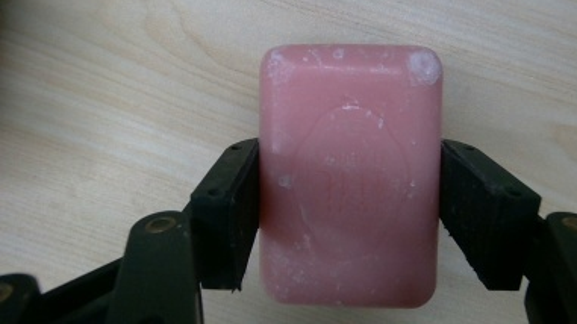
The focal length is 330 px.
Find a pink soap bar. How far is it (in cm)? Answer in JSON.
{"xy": [350, 137], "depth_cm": 8.4}
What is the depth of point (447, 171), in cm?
8.8
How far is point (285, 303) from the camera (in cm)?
8.8
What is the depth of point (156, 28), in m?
0.131
